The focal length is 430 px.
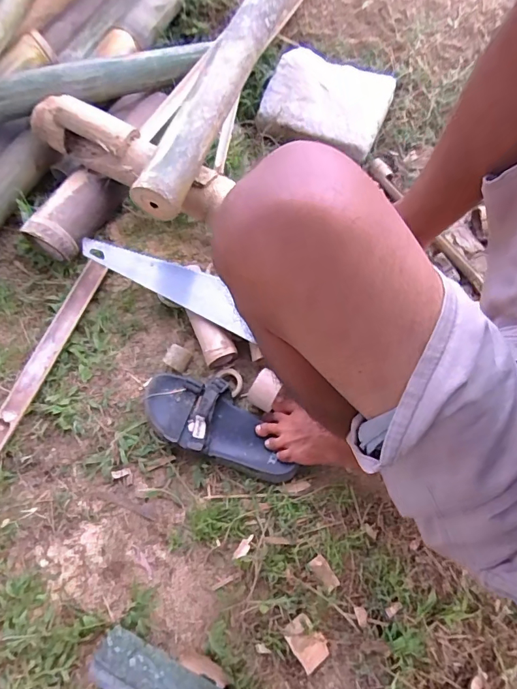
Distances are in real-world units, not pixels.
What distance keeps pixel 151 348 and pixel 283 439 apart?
30.6 cm

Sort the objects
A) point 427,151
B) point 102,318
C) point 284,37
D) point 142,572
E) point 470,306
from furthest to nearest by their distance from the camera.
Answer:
point 284,37 > point 427,151 > point 102,318 > point 142,572 > point 470,306

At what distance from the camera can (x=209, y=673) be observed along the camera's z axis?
588 mm

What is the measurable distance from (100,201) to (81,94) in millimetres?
258

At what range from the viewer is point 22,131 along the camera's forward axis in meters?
0.908

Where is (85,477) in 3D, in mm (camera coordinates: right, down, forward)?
(-288, 221, 720)

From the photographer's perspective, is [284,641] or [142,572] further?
[142,572]

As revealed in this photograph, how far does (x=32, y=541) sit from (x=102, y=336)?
354mm

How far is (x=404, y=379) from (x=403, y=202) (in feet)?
1.249

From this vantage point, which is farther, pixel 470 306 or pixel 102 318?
pixel 102 318

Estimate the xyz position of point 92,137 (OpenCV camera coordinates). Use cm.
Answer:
(-31.3, -38.9, 81.8)

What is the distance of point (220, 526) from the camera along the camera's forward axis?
67.0cm

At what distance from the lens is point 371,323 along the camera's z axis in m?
0.269

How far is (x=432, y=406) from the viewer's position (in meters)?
0.284

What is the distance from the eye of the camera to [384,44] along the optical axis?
3.165ft

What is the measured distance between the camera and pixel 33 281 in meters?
0.873

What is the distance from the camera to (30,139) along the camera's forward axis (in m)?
0.865

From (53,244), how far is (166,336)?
10.64 inches

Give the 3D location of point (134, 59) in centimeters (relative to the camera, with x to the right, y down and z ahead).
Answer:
(-25.9, -59.6, 90.8)

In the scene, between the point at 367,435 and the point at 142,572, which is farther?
the point at 142,572

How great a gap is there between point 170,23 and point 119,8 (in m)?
0.138

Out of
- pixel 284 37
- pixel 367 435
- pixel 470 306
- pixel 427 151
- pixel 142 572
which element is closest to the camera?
pixel 470 306

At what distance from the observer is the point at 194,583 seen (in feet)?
2.143
